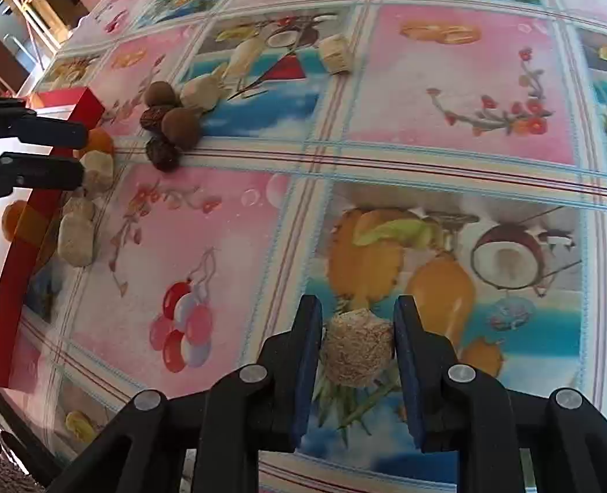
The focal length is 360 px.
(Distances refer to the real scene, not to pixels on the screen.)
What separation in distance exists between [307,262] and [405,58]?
0.442 ft

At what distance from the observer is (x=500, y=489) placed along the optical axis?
43mm

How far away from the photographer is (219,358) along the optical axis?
0.156 m

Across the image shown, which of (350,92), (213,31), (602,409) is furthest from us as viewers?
(213,31)

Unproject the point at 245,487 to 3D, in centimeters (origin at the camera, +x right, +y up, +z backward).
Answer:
(-1.2, -4.4, -5.4)

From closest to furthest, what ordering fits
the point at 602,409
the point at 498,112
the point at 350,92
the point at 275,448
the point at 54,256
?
the point at 275,448
the point at 602,409
the point at 498,112
the point at 350,92
the point at 54,256

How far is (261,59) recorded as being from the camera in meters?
0.222

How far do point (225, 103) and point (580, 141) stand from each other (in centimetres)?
21.2

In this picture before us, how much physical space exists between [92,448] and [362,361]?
8.3 cm

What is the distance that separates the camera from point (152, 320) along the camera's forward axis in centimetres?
17.4

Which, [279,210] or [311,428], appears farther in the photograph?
[279,210]

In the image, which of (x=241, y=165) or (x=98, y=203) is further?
(x=98, y=203)

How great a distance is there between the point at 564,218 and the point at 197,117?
220mm

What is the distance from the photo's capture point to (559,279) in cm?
12.2

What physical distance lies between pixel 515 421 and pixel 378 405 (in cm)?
7.3

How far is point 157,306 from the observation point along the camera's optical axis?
0.578 feet

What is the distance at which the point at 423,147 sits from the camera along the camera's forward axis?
163 millimetres

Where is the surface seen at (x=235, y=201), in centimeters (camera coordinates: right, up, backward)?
(-3.6, 2.3, -18.4)

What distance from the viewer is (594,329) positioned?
11.0 cm

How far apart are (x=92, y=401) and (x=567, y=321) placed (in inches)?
9.59

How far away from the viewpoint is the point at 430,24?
192 millimetres

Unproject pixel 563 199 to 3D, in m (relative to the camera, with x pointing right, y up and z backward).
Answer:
(0.119, 0.020, -0.132)
